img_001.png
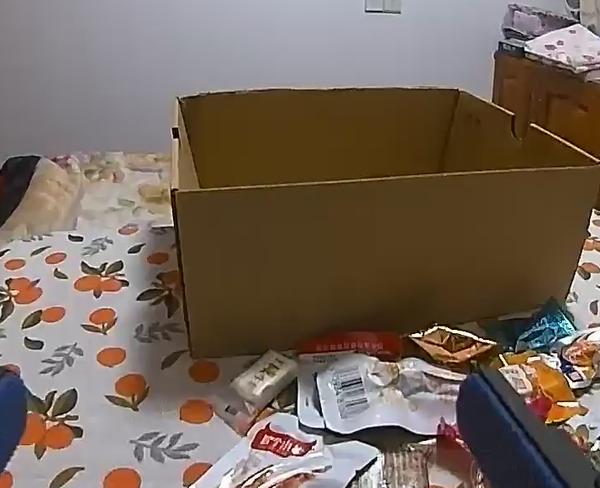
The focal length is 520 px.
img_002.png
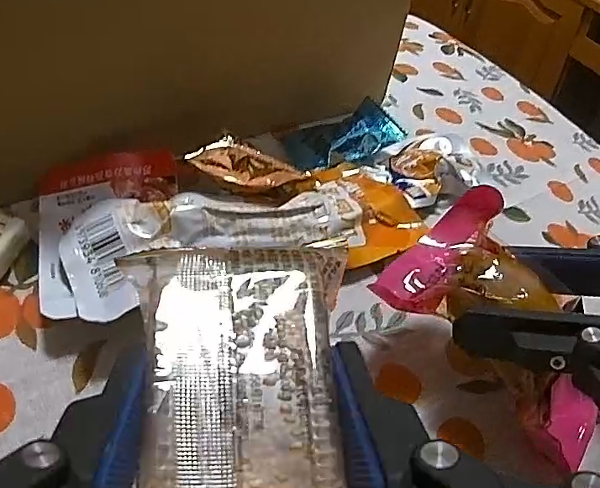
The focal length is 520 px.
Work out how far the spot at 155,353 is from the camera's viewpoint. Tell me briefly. The depth is 10.9 centimeters.
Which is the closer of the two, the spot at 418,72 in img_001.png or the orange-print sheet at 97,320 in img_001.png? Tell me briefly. The orange-print sheet at 97,320 in img_001.png sits closer.
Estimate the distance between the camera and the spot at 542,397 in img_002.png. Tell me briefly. 17.0 centimeters or so.
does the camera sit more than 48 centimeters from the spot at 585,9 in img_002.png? yes
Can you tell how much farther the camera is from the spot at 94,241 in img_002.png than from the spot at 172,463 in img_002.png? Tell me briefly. By about 9.9 centimeters.
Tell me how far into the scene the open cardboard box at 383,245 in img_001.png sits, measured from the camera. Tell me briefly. Around 31.8 centimeters.
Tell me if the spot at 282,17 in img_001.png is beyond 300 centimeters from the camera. no
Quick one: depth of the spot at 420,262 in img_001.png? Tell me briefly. It's 33.3 centimeters away.
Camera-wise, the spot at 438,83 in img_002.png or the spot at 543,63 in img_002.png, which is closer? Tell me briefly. It's the spot at 438,83 in img_002.png.
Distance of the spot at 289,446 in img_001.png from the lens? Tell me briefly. Looks like 25.8 centimeters.
